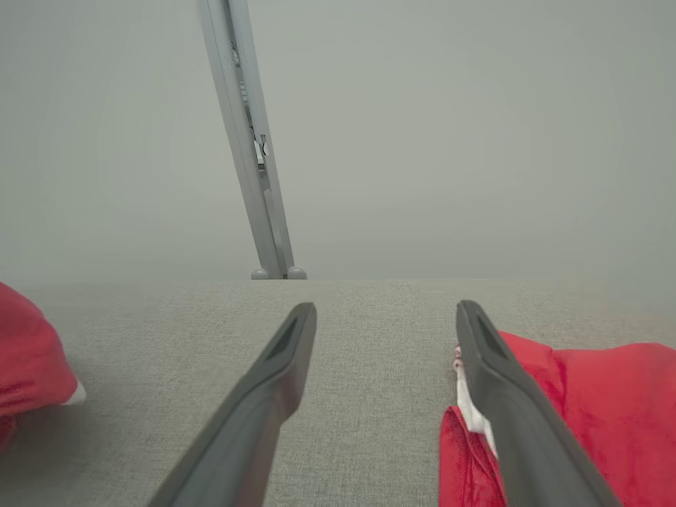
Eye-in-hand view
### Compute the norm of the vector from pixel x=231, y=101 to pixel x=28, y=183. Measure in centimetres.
47.6 cm

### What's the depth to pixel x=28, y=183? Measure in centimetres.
76.4 cm

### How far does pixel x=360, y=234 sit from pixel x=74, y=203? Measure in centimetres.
58.1 cm

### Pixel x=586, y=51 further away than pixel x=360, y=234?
Nope

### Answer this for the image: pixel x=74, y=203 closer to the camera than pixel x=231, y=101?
Nope

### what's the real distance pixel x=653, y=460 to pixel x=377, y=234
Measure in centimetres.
56.4 cm

